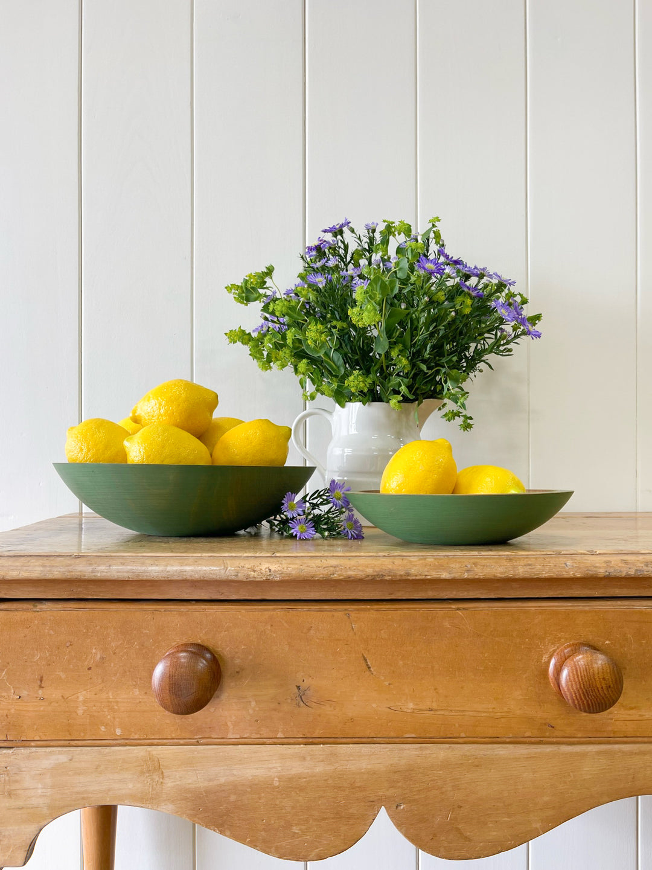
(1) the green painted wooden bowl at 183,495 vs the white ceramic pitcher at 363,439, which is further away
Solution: The white ceramic pitcher.
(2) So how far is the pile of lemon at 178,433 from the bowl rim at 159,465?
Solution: 0.053 m.
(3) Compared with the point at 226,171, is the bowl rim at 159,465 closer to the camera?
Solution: Yes.
